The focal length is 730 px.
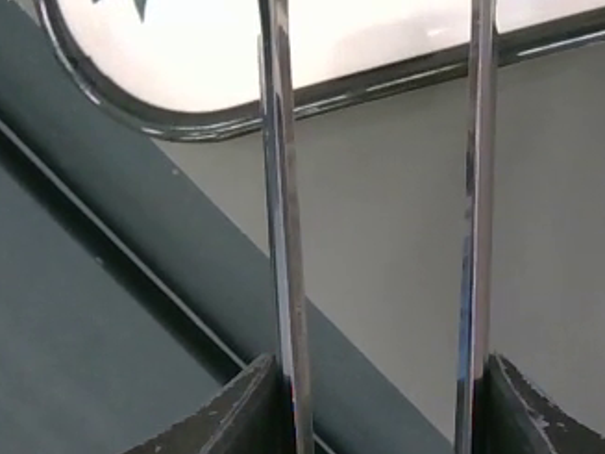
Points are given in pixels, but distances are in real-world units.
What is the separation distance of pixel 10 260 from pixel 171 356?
6.0cm

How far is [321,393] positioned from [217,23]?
0.400ft

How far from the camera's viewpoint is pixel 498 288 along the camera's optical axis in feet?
0.70

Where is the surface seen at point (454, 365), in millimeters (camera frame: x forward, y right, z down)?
(223, 48, 44)

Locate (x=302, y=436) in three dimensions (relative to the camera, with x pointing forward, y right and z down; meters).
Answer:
(0.136, 0.000, 0.040)

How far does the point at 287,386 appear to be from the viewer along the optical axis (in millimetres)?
131

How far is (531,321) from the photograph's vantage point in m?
0.21

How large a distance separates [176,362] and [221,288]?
0.092 ft

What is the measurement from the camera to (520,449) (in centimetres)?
9.6

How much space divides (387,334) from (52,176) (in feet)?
0.40

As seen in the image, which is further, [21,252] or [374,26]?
[21,252]

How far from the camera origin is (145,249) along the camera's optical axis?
25.3cm

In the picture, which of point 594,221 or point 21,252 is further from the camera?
point 21,252

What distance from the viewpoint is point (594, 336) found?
0.21m

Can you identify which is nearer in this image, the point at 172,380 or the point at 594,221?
the point at 594,221

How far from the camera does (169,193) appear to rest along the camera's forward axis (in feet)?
0.81

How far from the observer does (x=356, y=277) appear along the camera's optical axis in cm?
22.6

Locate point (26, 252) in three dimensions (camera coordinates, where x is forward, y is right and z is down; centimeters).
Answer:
(24.7, -8.8, 0.9)

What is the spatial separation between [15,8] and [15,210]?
0.207ft

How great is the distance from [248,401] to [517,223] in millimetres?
125

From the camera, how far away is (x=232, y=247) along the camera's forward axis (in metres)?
0.24
